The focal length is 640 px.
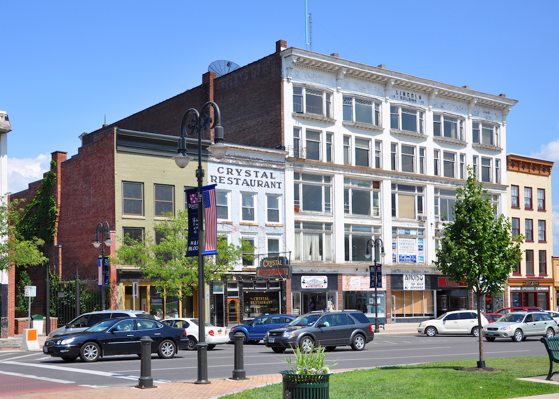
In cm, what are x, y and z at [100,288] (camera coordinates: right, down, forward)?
(-1045, 522, 3738)

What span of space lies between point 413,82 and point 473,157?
31.3 feet

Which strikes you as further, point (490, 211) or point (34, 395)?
point (490, 211)

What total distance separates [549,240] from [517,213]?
5278 mm

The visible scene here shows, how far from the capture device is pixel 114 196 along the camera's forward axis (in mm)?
37219

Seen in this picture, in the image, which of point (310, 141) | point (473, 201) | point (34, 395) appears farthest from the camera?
point (310, 141)

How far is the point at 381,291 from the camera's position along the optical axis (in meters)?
47.3

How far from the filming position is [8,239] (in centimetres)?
3203

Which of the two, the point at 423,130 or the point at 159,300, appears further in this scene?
the point at 423,130

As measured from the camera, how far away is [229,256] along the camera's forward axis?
34.5 m

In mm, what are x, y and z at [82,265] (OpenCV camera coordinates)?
(-12334, 4090, 39938)

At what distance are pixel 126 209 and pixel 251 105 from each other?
43.7ft

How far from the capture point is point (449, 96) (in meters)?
52.7

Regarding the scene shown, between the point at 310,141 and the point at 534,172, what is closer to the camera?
the point at 310,141

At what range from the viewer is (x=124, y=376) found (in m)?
16.9

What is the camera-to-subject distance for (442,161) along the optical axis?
52125 mm

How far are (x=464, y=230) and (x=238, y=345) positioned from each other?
7127mm

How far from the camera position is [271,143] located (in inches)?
1736

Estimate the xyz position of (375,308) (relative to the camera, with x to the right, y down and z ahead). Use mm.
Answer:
(6443, 7312, 42906)

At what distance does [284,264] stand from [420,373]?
22519mm

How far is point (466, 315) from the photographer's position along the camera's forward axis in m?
37.9

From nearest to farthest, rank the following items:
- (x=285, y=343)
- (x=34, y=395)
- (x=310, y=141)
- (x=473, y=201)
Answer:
(x=34, y=395)
(x=473, y=201)
(x=285, y=343)
(x=310, y=141)

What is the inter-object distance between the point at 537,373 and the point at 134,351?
12.9 metres
